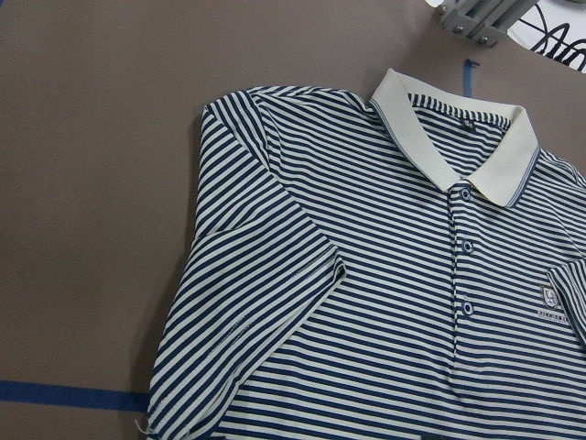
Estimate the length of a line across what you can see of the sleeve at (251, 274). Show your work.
Real size ≈ 10.2 cm
Endpoints: (187, 262), (332, 290)
Size in pixels = √((332 − 187)² + (290 − 262)²) = 148 px
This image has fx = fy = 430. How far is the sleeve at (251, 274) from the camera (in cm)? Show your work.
Depth = focal length × real size ÷ size in pixels = 430 × 10.2 ÷ 148 = 29.6 cm
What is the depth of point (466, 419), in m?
0.308
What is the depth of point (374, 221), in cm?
33.6
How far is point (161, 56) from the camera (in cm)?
32.0
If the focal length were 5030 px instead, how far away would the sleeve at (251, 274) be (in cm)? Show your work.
Depth = focal length × real size ÷ size in pixels = 5030 × 10.2 ÷ 148 = 346.7 cm
